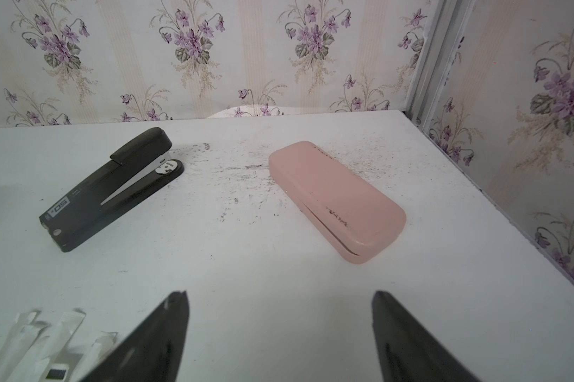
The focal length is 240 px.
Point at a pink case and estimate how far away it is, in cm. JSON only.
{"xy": [337, 197], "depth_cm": 24.3}
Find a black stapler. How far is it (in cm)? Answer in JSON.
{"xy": [110, 190], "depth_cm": 25.8}
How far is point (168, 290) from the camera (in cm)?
20.5
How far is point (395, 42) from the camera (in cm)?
43.3
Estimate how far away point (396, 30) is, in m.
0.423
